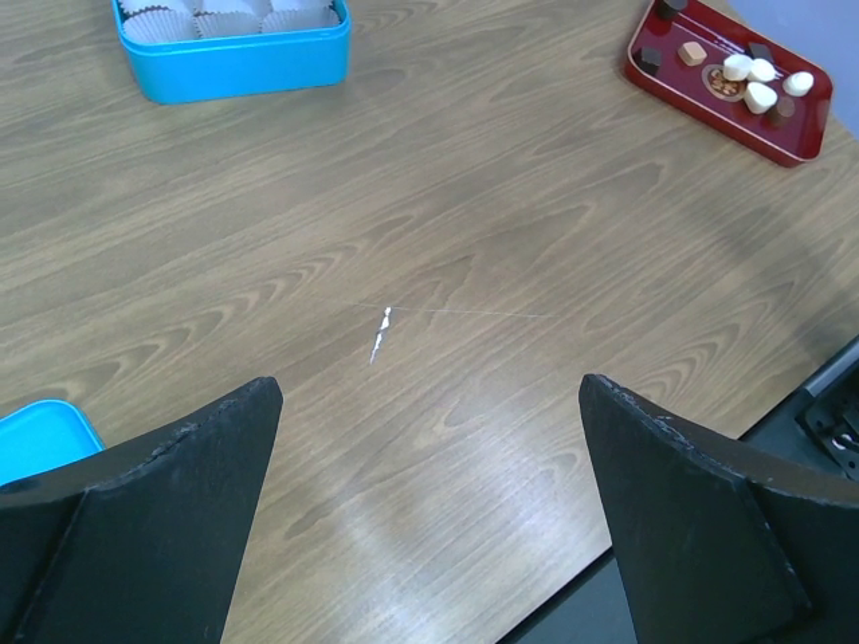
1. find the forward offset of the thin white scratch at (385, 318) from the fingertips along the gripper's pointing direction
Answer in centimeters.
about 19.3 centimeters
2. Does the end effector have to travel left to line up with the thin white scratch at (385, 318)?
yes
